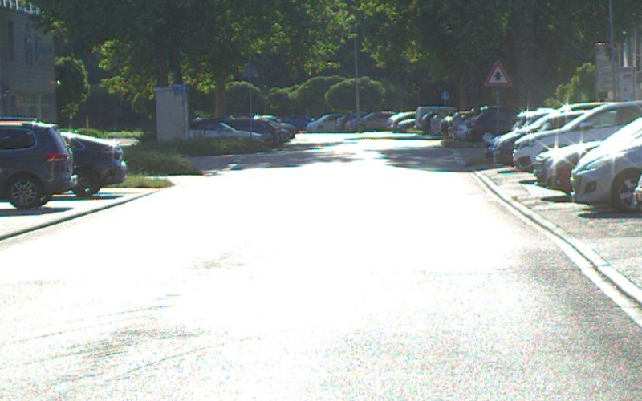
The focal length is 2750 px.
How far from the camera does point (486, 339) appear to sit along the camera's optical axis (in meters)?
20.0

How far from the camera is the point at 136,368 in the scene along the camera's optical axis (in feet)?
58.5

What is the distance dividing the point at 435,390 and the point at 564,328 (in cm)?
470

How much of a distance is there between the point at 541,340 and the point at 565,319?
7.10ft

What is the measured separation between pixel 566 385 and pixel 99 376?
115 inches

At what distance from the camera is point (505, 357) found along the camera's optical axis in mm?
18641

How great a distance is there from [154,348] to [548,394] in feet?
12.4

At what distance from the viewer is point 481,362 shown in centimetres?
1830

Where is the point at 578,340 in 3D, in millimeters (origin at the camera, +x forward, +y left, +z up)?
(19974, -1870, -1011)

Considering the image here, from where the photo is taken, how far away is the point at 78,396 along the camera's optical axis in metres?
16.1

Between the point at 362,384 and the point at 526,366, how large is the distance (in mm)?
1639

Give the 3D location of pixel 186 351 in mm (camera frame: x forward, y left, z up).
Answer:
(18935, 923, -1030)

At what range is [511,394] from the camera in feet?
53.6

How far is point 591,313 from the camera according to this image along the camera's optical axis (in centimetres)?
2248

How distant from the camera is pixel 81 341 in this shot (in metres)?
20.1

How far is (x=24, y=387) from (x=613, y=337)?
206 inches

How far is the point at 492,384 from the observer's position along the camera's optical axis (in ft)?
55.3

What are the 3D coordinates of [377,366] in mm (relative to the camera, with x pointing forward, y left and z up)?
(18080, -374, -1087)
